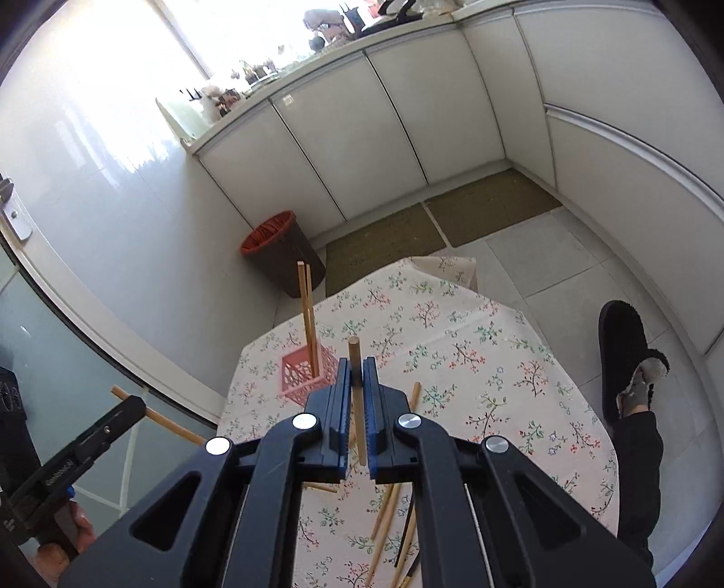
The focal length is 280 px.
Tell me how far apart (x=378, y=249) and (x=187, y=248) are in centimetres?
71.7

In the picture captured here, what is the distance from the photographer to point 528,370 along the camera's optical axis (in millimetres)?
315

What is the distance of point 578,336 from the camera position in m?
0.516

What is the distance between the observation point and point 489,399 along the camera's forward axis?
0.320 metres

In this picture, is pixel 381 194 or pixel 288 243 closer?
pixel 288 243

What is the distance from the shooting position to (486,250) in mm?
837

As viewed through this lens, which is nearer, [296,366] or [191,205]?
[296,366]

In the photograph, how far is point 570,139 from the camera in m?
0.504

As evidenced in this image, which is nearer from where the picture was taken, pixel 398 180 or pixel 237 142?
pixel 237 142

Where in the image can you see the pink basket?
[301, 377]

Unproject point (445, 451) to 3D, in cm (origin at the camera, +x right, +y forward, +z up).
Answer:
(2.3, 6.3, -4.0)

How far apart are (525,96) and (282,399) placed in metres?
1.078

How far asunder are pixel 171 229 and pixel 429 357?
835mm

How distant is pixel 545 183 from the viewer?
823 millimetres

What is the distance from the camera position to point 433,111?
87.4 centimetres

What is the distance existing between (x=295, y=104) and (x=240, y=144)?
27.3cm

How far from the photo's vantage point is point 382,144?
97.2cm

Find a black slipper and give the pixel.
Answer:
(626, 357)

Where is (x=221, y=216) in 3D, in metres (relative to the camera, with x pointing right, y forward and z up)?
(-0.549, 1.005, 0.336)
